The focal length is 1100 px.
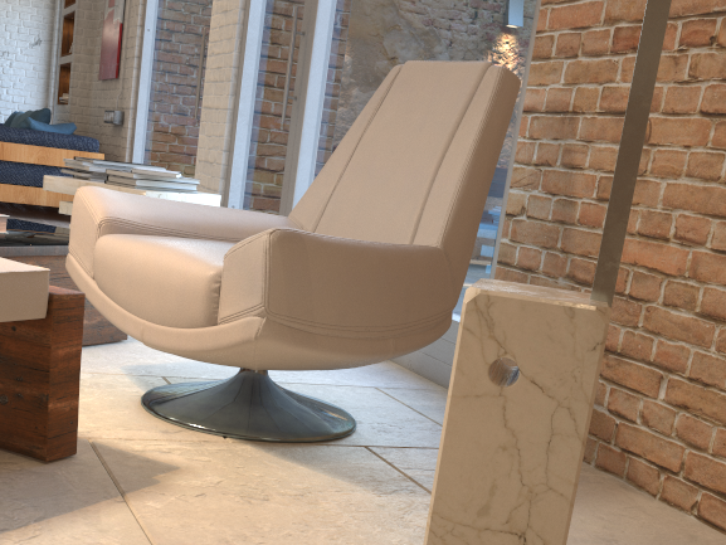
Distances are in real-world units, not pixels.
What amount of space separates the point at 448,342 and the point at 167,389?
111 centimetres

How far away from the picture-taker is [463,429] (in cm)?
178

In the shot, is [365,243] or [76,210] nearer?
[365,243]

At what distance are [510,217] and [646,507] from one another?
1.09m

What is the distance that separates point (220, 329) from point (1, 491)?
2.03 ft

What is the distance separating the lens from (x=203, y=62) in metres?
6.55

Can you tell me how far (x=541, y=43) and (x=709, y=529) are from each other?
4.93 feet

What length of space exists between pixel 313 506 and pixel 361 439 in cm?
62

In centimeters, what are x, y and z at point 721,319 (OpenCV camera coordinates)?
(79, 11, 251)

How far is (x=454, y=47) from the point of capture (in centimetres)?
398

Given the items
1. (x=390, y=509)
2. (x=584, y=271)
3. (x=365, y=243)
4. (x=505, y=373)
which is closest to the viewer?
(x=505, y=373)

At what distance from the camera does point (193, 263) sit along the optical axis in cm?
251

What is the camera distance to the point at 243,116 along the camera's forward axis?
6.02 metres

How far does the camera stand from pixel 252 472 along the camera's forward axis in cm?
237

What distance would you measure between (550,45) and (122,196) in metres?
1.27

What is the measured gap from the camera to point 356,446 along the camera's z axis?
2739 millimetres

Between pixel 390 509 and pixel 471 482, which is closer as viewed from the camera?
pixel 471 482

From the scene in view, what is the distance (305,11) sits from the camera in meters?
5.19

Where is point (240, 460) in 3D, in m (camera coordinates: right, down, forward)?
(-0.28, 0.42, 2.45)

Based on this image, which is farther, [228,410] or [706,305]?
[228,410]

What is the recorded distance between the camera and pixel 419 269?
2.65m

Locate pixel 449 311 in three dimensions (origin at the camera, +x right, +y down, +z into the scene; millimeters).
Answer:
(219, 102, 2834)

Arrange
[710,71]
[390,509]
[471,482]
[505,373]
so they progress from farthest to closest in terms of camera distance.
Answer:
[710,71] → [390,509] → [505,373] → [471,482]
